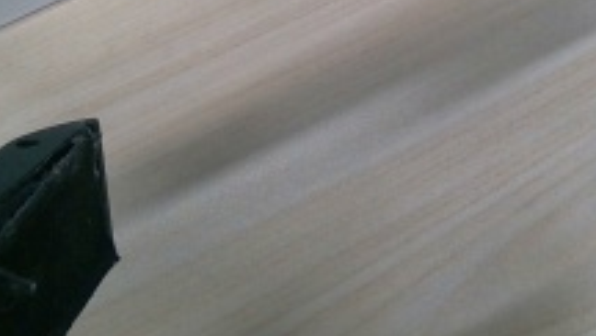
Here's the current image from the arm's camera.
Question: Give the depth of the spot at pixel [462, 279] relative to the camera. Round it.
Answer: 12 cm

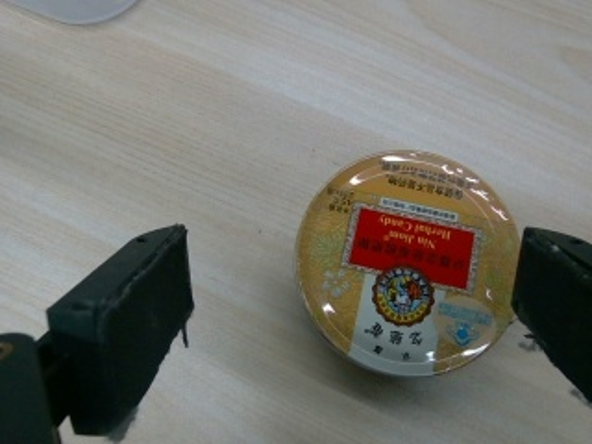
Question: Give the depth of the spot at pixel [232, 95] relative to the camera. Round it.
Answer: 16 cm

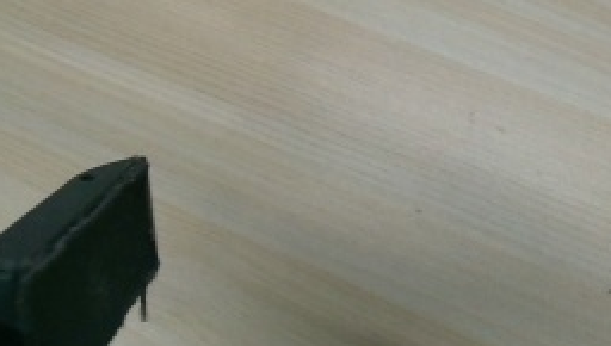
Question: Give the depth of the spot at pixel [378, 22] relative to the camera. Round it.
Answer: 17 cm

